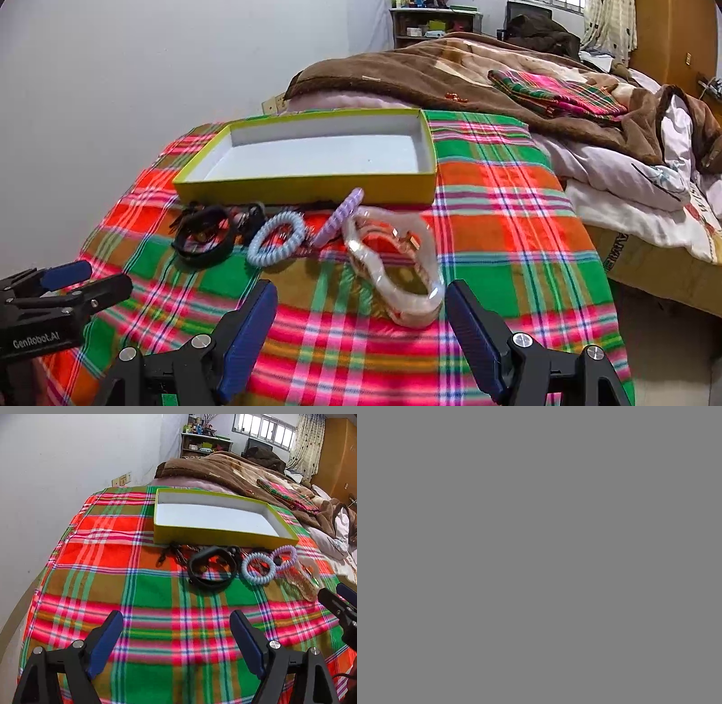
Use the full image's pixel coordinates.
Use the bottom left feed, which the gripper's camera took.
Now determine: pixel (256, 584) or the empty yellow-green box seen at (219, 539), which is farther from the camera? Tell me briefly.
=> The empty yellow-green box seen at (219, 539), by depth.
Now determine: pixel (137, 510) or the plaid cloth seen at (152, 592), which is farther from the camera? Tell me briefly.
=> Pixel (137, 510), by depth.
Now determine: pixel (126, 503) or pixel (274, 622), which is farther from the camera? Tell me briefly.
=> Pixel (126, 503), by depth.
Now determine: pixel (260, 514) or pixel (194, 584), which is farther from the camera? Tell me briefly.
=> Pixel (260, 514), by depth.
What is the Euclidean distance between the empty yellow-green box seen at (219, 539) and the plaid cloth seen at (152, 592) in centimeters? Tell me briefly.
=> 12.8 cm or so.
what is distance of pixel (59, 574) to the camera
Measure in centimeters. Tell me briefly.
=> Close to 17.3 cm.
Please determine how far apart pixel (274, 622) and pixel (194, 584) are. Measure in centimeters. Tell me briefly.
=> My estimate is 11.4 cm.
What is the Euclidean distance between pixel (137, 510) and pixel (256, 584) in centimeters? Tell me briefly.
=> About 25.6 cm, straight-line.
